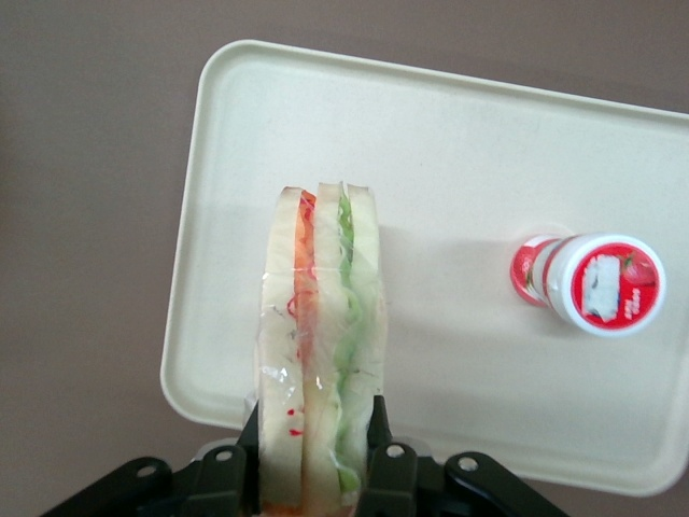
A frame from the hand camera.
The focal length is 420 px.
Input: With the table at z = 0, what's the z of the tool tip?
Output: 5.3 inches
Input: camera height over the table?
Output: 11.5 inches
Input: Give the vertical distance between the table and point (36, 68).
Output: 0.0 inches
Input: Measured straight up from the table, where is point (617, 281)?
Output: 3.2 inches
